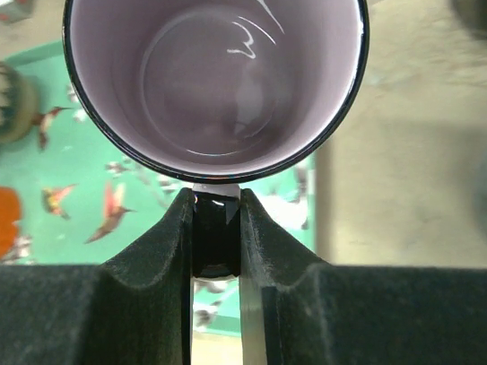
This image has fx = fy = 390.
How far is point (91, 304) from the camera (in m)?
0.038
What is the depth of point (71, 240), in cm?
41.0
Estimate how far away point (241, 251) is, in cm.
11.3
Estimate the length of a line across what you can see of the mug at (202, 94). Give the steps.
True size ≈ 8.4 cm
Opposite edges: (77, 94), (355, 94)
Size in the image = 355 − 77 = 278 px
